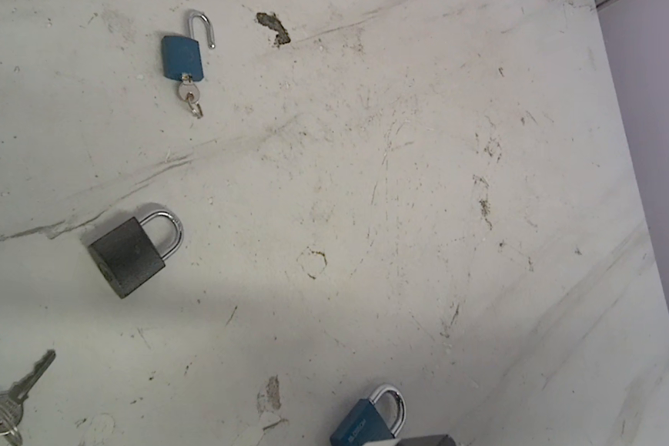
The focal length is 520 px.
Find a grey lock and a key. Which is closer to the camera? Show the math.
Grey lock: pixel (128, 256), depth ≈ 27.7 cm
Key: pixel (5, 407), depth ≈ 23.9 cm
Depths: 23.9 < 27.7
Answer: key
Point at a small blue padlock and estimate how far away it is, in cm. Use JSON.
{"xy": [364, 426], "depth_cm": 33.0}
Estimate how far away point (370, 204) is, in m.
0.41
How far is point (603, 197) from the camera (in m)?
0.63
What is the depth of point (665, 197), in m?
0.73
